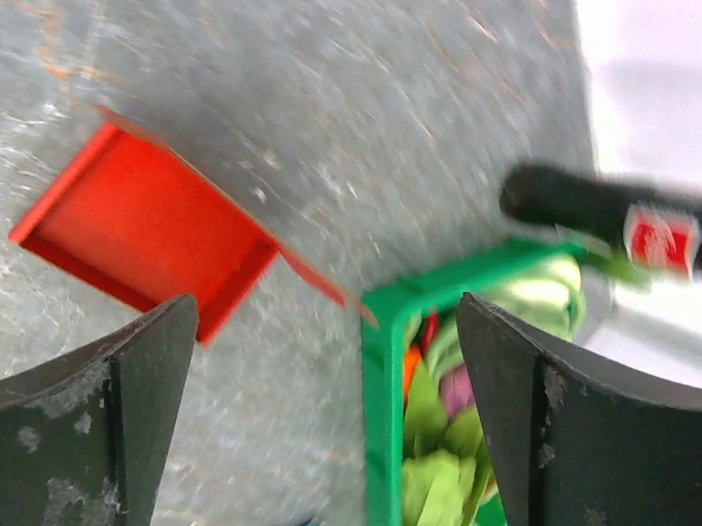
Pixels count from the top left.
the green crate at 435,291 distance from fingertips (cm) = 23
